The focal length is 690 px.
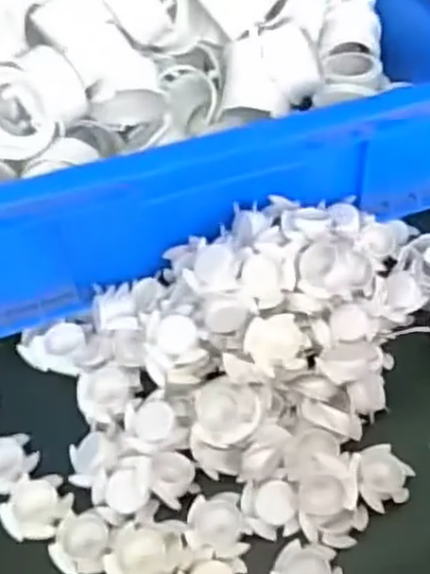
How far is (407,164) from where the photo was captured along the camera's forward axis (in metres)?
0.518

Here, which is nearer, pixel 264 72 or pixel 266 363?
pixel 266 363

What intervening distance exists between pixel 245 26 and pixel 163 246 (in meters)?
0.161

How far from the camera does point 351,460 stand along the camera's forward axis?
1.367ft

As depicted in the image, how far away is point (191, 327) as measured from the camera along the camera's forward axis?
452 millimetres

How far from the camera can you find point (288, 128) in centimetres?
46.2

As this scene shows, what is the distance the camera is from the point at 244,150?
0.466 m

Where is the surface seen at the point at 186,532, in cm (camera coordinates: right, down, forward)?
(-1.6, 14.7, 40.7)

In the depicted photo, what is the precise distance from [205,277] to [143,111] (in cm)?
14.8

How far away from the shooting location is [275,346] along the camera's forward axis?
437mm

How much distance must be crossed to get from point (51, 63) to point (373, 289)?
0.250 meters

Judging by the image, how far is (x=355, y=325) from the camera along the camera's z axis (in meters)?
0.466

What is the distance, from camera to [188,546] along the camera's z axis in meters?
0.404

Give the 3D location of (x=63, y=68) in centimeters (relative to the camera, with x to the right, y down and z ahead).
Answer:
(-9.1, -13.4, 46.4)

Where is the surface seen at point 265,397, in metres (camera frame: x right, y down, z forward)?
(0.031, 0.069, 0.420)

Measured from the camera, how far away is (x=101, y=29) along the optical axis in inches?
19.33

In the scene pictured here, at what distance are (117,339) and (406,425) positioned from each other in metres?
0.203

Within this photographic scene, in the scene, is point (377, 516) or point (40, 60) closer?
point (377, 516)

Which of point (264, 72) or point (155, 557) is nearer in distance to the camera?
point (155, 557)

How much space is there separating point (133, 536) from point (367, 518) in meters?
0.139

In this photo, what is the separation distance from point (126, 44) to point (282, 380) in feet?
0.810
